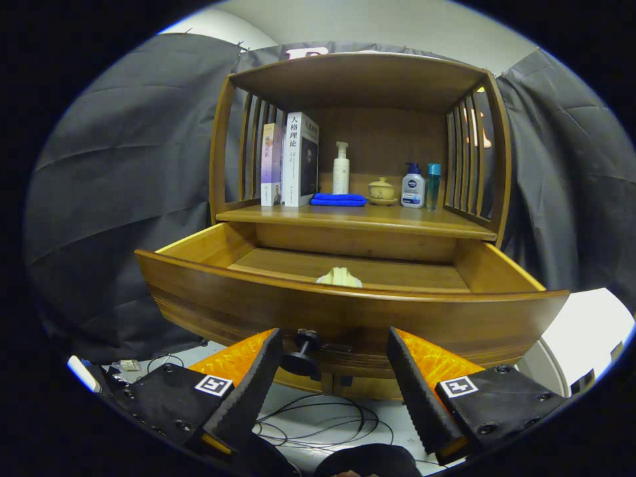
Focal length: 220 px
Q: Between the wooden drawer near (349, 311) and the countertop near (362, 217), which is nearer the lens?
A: wooden drawer
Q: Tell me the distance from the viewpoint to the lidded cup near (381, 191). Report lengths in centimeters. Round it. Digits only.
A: 52
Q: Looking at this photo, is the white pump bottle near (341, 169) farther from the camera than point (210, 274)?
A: Yep.
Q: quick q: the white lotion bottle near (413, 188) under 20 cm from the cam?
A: Nope.
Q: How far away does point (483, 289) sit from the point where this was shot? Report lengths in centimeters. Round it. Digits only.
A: 25
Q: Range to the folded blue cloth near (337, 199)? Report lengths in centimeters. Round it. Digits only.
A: 51
